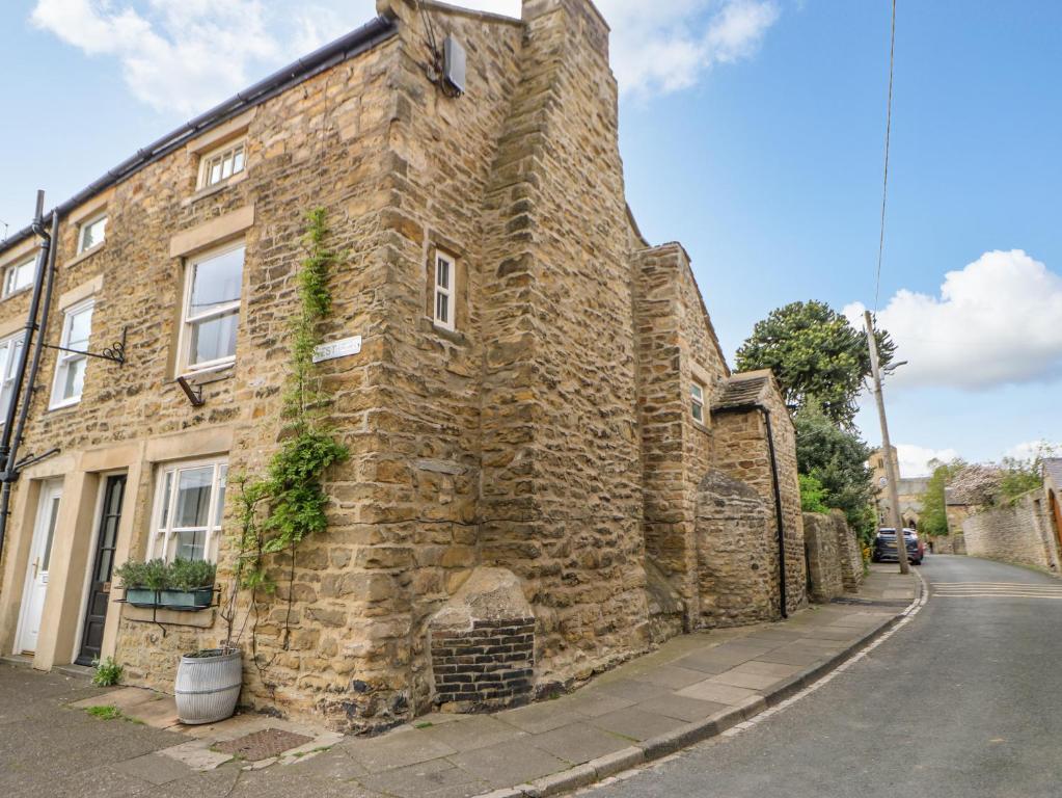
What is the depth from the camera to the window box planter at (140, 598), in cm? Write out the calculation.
Opposite edges: (124, 597), (157, 597)
Physical size across the view: about 34.8 cm
Size in pixels = 157 - 124 = 33 px
Focal length: about 610 px
Depth = focal length * physical size / size in pixels = 610 * 34.8 / 33 = 643.3 cm
